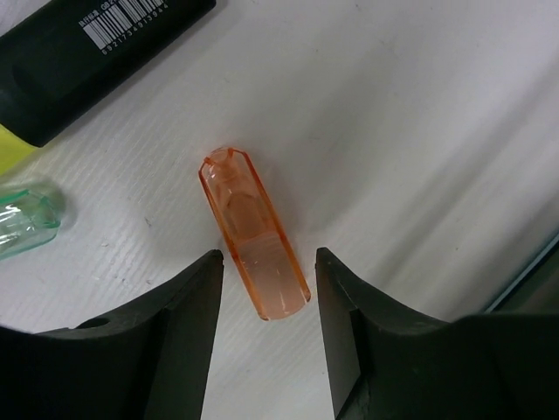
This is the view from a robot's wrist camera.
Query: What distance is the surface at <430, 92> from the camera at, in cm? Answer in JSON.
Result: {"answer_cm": 15}
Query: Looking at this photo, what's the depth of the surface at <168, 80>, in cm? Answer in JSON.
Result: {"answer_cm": 12}
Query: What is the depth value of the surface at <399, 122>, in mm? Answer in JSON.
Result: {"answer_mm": 149}
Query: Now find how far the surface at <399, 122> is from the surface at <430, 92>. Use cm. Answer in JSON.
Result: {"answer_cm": 2}
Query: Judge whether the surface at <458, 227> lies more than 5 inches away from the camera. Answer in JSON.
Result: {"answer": true}
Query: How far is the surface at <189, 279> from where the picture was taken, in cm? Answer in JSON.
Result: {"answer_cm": 11}
